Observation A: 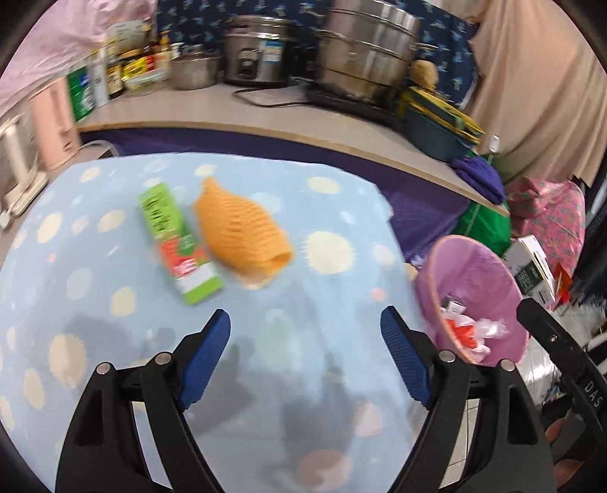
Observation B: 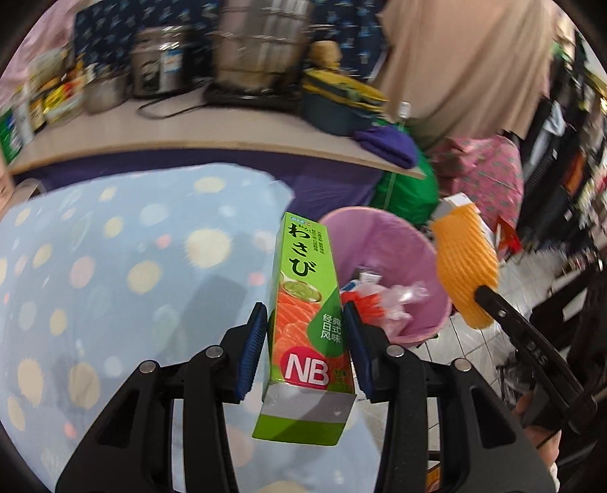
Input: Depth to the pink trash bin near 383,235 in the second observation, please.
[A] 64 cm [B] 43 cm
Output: B
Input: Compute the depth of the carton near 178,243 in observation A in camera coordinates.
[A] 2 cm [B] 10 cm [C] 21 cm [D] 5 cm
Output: C
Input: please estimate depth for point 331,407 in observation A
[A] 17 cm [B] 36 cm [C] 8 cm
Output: A
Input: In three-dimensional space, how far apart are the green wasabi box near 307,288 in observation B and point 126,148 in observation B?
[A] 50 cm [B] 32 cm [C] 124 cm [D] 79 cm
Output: A
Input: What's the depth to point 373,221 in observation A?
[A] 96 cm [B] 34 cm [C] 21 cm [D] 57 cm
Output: B
